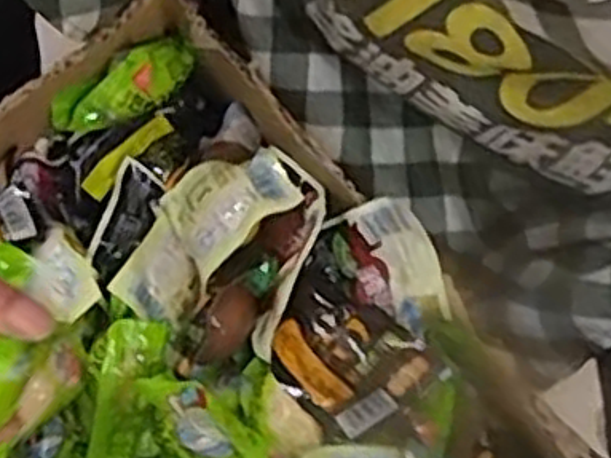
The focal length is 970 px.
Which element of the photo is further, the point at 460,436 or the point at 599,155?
the point at 460,436

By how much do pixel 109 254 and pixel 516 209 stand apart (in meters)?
0.20

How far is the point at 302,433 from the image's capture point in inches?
18.47

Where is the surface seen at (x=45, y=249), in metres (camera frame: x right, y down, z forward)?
(-0.130, 0.010, 0.476)

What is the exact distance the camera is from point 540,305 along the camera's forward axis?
471 mm

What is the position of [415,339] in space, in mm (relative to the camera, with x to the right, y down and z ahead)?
(50, 51, 460)

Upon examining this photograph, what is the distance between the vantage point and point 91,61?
0.49m

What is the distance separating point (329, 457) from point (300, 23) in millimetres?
209

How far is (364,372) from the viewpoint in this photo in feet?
1.50

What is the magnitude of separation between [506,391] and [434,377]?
1.28 inches

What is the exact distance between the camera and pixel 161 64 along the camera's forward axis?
0.50m

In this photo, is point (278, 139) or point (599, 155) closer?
point (599, 155)

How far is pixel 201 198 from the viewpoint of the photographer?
48.2cm

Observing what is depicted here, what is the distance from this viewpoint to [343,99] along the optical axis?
19.68 inches

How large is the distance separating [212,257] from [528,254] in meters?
0.17

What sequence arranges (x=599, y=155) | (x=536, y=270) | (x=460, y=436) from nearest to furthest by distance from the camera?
1. (x=599, y=155)
2. (x=460, y=436)
3. (x=536, y=270)

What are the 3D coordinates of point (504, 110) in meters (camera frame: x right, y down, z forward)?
(0.082, -0.049, 0.424)

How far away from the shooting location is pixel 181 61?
507 mm

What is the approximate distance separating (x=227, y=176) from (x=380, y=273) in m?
0.09

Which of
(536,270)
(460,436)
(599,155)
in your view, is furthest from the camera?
(536,270)

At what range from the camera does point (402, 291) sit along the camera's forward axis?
18.27 inches

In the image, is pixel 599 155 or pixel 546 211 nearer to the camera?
pixel 599 155

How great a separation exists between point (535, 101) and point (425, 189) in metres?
0.12
